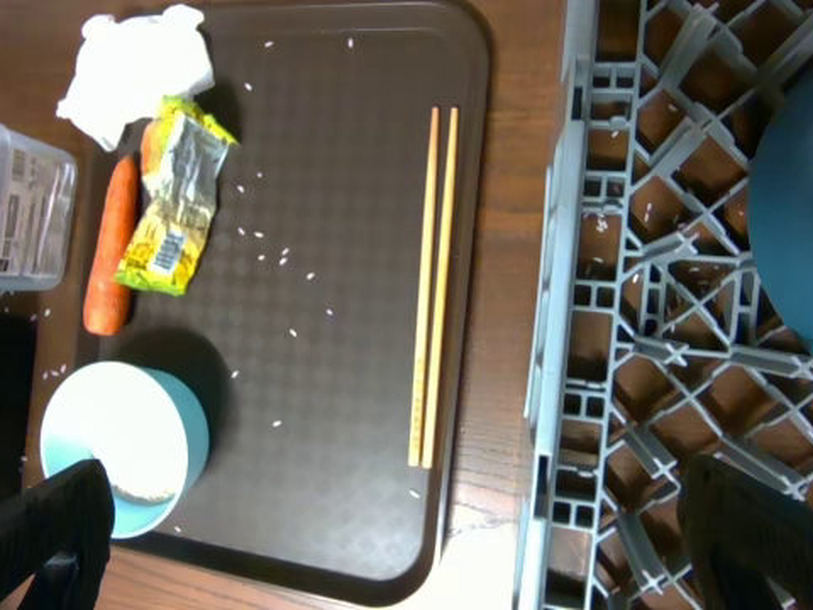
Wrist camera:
Robot, how far are your fingertips from the carrot @ (109, 295), in centimetres? Answer: 37.8
The tissue @ (143, 56) — how far ahead of the fingertips along the approach axis, in centimetres? Answer: 36.3
Left or right: where is the yellow-green snack wrapper @ (188, 143) relative to the jaws? Answer: left
Give the horizontal offset in the image from the fingertips to the tissue @ (143, 56). I need it in centimetres. Positive means right. Answer: -19.0
What's the approach-axis offset to the yellow-green snack wrapper @ (188, 143) from the fingertips, in centimetres? Answer: 32.7
I'm the arm. In my wrist camera, how far is the tissue @ (143, 56) above or below where I'm pointing, in centimetres? Positive means up. Answer: 6.9
on the wrist cam picture how far up or down is the yellow-green snack wrapper @ (188, 143) from where the fingers aim
I need it in centimetres. Use signs: + is up. Answer: 1.3
